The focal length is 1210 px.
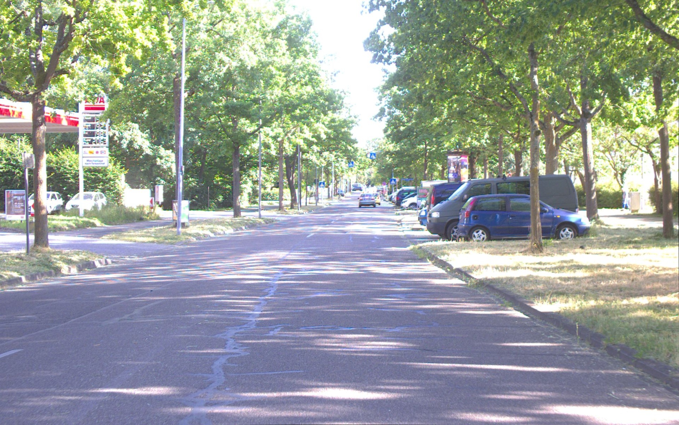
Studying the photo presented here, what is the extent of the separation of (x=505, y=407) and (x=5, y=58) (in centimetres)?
2334

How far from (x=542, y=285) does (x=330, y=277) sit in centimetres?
463

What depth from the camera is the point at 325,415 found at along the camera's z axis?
8223mm

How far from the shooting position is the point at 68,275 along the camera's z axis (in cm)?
2630

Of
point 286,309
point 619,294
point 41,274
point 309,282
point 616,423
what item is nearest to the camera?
point 616,423

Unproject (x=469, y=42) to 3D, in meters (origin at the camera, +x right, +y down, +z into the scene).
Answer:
(3.07, -3.83, 28.16)

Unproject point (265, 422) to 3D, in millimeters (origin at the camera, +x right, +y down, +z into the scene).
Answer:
(-473, 1392, 7930)

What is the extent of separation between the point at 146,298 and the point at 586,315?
23.6 ft

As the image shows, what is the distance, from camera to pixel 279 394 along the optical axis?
359 inches

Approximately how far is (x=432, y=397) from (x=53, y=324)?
742 cm

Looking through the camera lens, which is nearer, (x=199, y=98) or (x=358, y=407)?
(x=358, y=407)

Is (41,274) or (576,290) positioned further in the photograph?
(41,274)

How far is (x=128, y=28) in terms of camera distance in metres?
29.2

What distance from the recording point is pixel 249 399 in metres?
8.91

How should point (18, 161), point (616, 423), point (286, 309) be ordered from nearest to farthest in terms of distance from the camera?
point (616, 423) → point (286, 309) → point (18, 161)

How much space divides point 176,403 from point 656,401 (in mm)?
3581

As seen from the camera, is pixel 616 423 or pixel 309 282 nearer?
pixel 616 423

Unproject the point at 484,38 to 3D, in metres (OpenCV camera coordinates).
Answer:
(3.55, -4.07, 29.27)

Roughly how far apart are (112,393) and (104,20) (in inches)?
855

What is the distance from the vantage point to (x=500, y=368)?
421 inches

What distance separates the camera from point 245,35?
1876 inches

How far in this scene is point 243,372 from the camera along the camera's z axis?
400 inches

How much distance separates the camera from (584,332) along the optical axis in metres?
13.1
